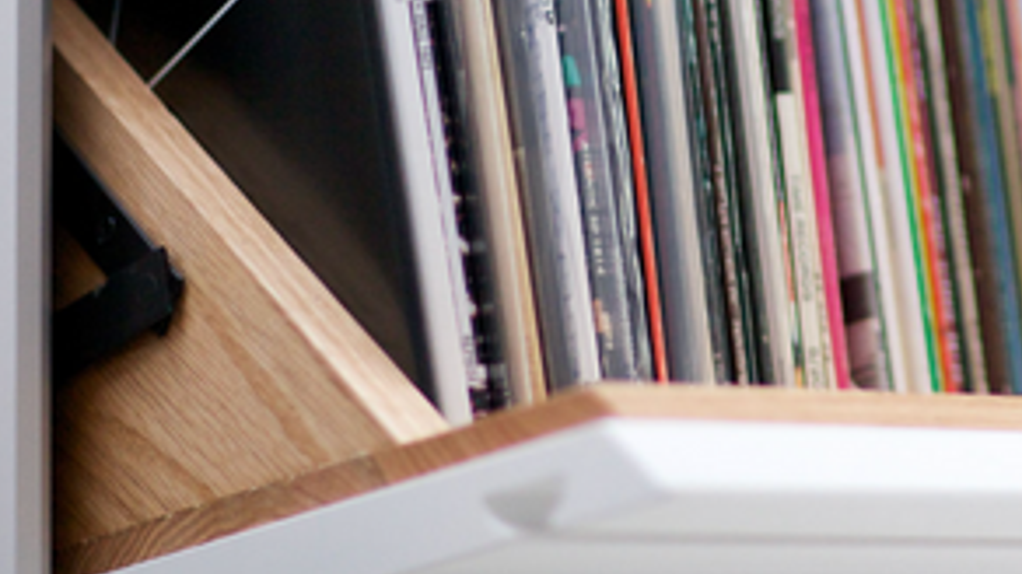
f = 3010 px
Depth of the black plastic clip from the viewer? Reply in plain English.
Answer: Along the camera's viewing axis, the black plastic clip is 855 mm out.
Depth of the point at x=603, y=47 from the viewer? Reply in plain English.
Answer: Along the camera's viewing axis, the point at x=603, y=47 is 876 mm out.
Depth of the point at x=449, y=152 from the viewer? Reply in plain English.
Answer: Along the camera's viewing axis, the point at x=449, y=152 is 848 mm out.
